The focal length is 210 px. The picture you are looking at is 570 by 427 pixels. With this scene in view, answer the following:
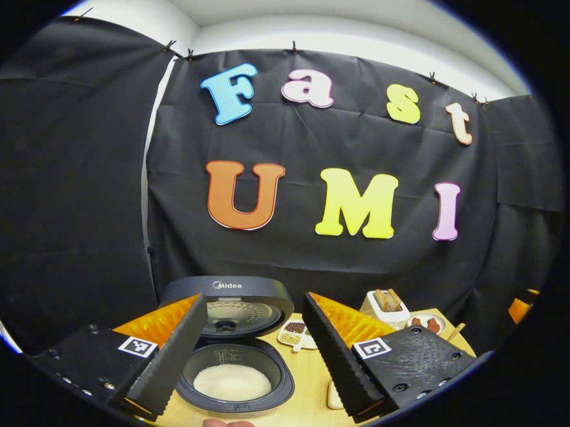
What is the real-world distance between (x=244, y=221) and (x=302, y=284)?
367mm

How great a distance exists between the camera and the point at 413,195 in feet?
2.49

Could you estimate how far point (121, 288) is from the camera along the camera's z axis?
60.3 cm

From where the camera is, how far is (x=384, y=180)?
0.77m

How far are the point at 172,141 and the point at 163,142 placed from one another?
0.143 ft

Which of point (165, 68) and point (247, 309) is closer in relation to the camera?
point (247, 309)

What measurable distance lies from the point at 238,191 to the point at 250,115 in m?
0.37

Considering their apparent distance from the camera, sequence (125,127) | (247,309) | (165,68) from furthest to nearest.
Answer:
(165,68) > (125,127) > (247,309)

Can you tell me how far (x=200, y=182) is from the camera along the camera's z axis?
30.93 inches

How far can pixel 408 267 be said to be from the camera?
29.53 inches

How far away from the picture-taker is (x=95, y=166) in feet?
1.56

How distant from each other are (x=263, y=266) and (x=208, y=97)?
0.86 meters

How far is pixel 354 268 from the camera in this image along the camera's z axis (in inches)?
30.22

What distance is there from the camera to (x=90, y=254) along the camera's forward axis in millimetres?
479

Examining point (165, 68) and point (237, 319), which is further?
point (165, 68)

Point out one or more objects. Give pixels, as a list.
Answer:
- rice cooker [235,381]

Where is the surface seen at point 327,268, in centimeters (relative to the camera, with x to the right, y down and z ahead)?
(17.0, 24.3, 77.1)

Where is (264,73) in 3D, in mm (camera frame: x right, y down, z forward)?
(-74, -727, 738)
